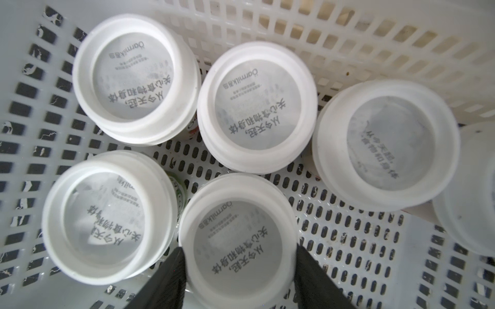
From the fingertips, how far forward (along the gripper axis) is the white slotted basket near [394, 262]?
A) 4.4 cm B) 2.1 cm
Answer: A
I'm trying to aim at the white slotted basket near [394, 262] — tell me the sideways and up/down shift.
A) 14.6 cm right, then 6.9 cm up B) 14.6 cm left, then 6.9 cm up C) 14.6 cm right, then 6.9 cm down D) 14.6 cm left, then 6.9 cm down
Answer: C
